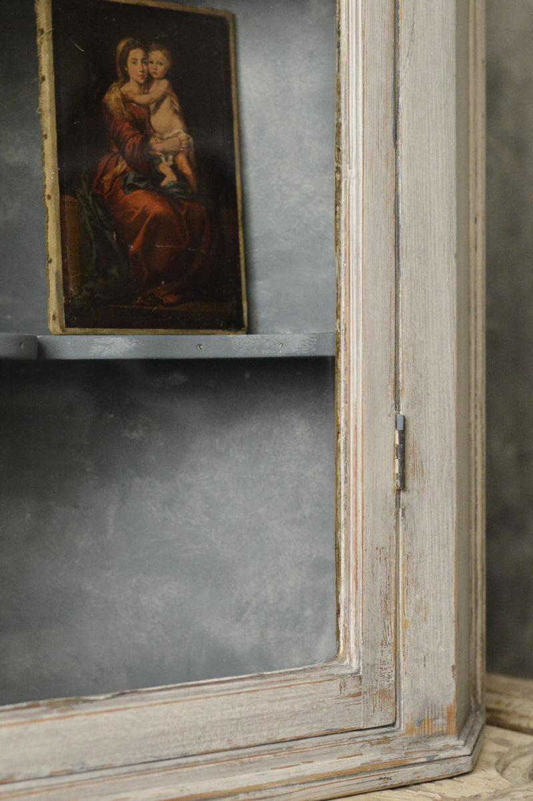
Q: How wide is the hinge barrel @ (400, 452) where the fingers would close on it? Use a full sentence.
A: From the image, the width of the hinge barrel @ (400, 452) is estimated at 9 mm.
Q: How long is the hinge barrel @ (400, 452) physically? Use a full sentence.
A: The estimated length of the hinge barrel @ (400, 452) is 63 mm.
